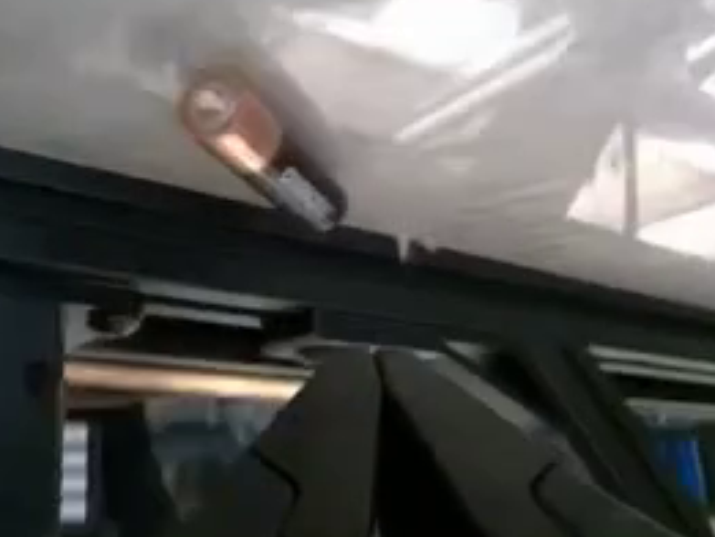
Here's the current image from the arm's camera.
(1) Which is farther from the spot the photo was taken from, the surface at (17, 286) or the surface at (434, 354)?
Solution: The surface at (434, 354).
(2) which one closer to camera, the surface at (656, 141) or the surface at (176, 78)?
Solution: The surface at (176, 78).
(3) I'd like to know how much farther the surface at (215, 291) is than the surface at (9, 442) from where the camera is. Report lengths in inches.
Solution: Approx. 2.1 inches.
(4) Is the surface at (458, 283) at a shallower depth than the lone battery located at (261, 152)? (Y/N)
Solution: N.
